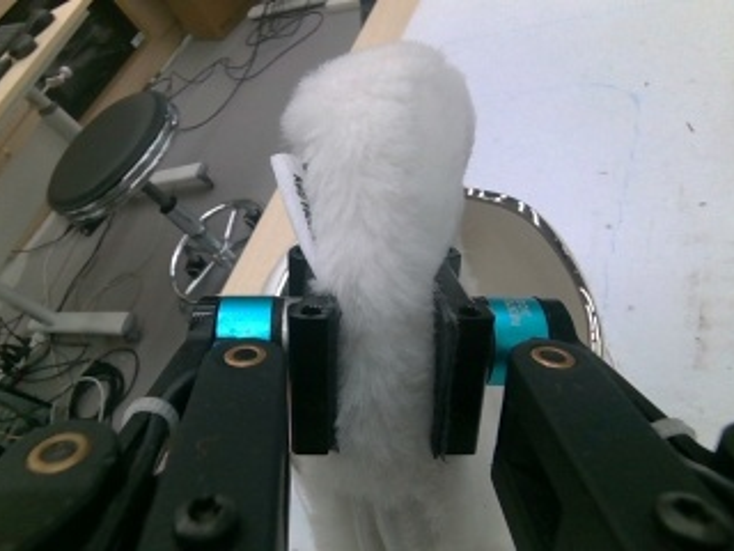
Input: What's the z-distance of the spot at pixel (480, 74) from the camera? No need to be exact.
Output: 0.38 metres.
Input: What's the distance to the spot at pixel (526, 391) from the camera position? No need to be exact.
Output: 0.07 metres.
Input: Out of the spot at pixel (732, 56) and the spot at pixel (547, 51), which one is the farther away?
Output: The spot at pixel (547, 51).
